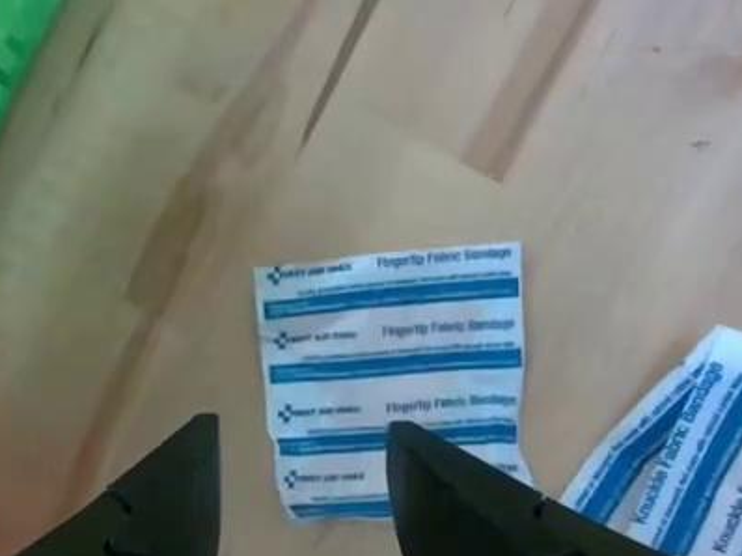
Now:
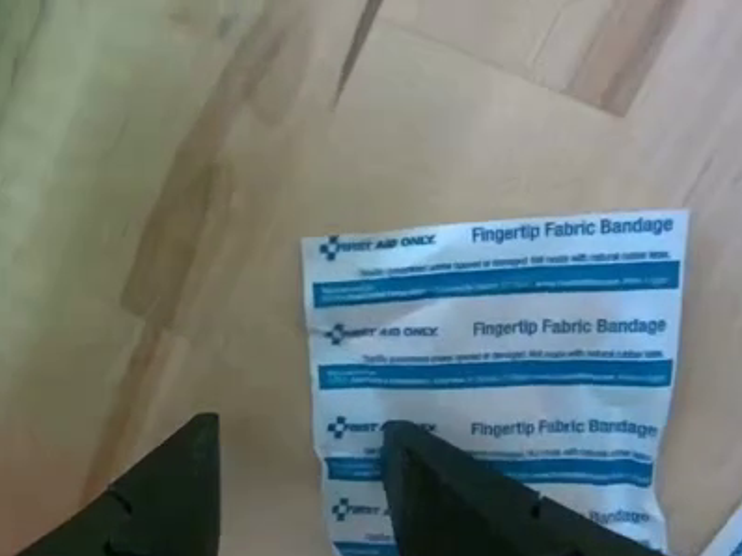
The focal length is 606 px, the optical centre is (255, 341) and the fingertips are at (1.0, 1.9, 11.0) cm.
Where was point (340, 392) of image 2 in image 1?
[286, 386]
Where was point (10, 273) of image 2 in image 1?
[35, 266]
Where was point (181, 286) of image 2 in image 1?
[172, 288]
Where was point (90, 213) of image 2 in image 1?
[105, 224]
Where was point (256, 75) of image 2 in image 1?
[240, 131]
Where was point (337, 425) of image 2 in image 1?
[285, 411]
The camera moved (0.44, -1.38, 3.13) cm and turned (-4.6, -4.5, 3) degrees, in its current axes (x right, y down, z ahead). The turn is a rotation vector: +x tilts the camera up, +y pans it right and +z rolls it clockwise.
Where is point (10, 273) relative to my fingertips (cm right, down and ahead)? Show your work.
Match in image 1: (35, 266)
Lens distortion: small
Without the rotation = (35, 266) rotated by (4.6, 4.5, -3) degrees = (80, 229)
Disparity in x = 80 - 10 = 70 px
Pixels from centre = 80 - 255 = -175 px
Depth = (focal length * move right - pixels from centre * move ahead) / disparity = (606 * 0.44 - (-175) * 3.13) / 70 = (266.64 - (-547.75)) / 70 = 814.39 / 70 = 11.6 cm
Right of the camera = (x - centre x) * depth / focal length = (10 - 255) * 11.6 / 606 = -4.7 cm
Down from the camera = (y - centre y) * depth / focal length = (273 - 341) * 11.6 / 606 = -1.3 cm
From the fingertips = (right, down, depth) - fingertips = (-4.7, -1.3, 11.6) - (1.0, 1.9, 11.0) = (-5.7, -3.2, 0.6) cm
Between the fingers? no
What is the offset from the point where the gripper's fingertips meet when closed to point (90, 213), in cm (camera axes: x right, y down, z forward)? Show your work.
Match in image 1: (105, 224)
Lens distortion: small
Without the rotation = (105, 224) rotated by (4.6, 4.5, -3) degrees = (145, 182)
Disparity in x = 145 - 90 = 55 px
Pixels from centre = 145 - 255 = -110 px
Depth = (focal length * move right - pixels from centre * move ahead) / disparity = (606 * 0.44 - (-110) * 3.13) / 55 = (266.64 - (-344.3)) / 55 = 610.94 / 55 = 11.1 cm
Right of the camera = (x - centre x) * depth / focal length = (90 - 255) * 11.1 / 606 = -3.0 cm
Down from the camera = (y - centre y) * depth / focal length = (213 - 341) * 11.1 / 606 = -2.3 cm
From the fingertips = (right, down, depth) - fingertips = (-3.0, -2.3, 11.1) - (1.0, 1.9, 11.0) = (-4.0, -4.2, 0.1) cm
Between the fingers? no
